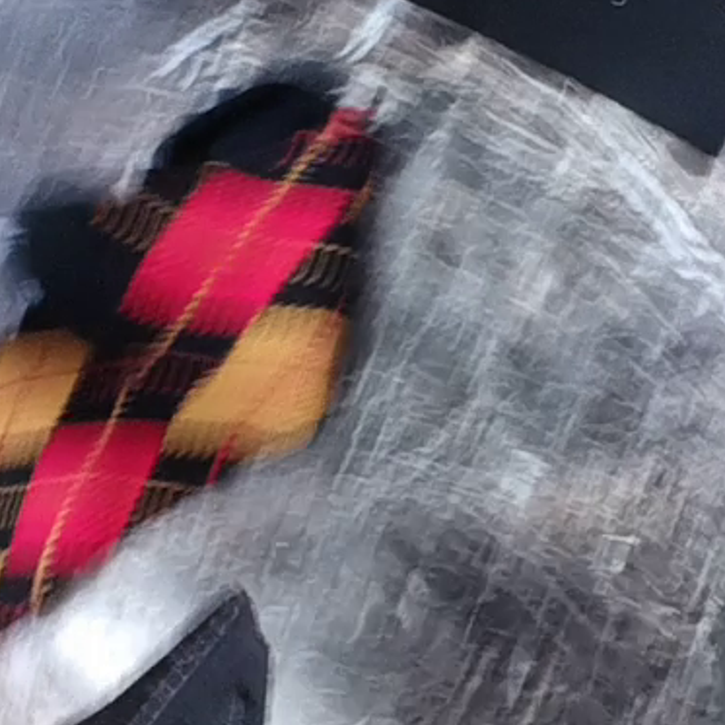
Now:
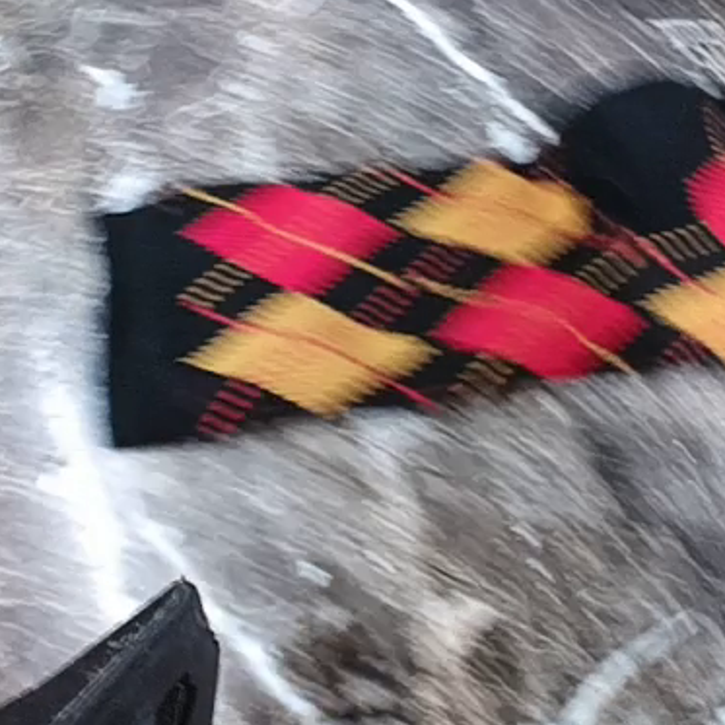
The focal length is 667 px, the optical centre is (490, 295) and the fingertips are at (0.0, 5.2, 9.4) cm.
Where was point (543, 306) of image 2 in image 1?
[90, 468]
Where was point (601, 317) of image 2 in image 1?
[148, 450]
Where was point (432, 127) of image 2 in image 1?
out of view
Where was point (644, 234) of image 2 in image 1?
[153, 338]
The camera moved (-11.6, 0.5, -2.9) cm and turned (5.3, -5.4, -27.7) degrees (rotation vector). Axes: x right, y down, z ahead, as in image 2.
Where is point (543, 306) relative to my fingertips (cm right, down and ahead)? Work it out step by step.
Same point in image 1: (90, 468)
Lens distortion: too large to triangulate
Estimated depth ≈ 18.3 cm
Right of the camera = (x - centre x) × depth / focal length = (543 - 490) × 18.3 / 667 = 1.5 cm
Down from the camera = (y - centre y) × depth / focal length = (306 - 295) × 18.3 / 667 = 0.3 cm
From the fingertips = (right, down, depth) - fingertips = (1.5, 0.3, 18.3) - (0.0, 5.2, 9.4) = (1.5, -4.9, 8.9) cm
Would closing now pinch that exact spot? no
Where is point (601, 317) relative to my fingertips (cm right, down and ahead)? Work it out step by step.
Same point in image 1: (148, 450)
Lens distortion: too large to triangulate
Estimated depth ≈ 18.5 cm
Right of the camera = (x - centre x) × depth / focal length = (601 - 490) × 18.5 / 667 = 3.1 cm
Down from the camera = (y - centre y) × depth / focal length = (317 - 295) × 18.5 / 667 = 0.6 cm
From the fingertips = (right, down, depth) - fingertips = (3.1, 0.6, 18.5) - (0.0, 5.2, 9.4) = (3.1, -4.6, 9.1) cm
Would closing now pinch that exact spot? no
